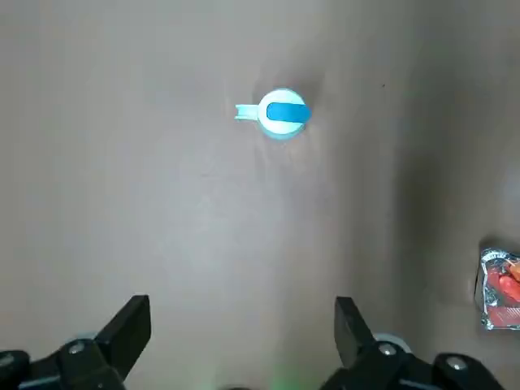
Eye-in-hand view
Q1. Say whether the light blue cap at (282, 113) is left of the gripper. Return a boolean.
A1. false

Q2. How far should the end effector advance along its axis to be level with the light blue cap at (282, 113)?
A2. 25.3 centimeters or so.

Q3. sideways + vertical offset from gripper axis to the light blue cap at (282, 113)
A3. Shift 3.0 centimeters to the right and 12.6 centimeters up.

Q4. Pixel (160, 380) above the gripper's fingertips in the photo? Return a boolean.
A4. False.

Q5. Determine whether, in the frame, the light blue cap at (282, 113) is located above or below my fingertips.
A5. The light blue cap at (282, 113) appears above the fingertips in the frame.

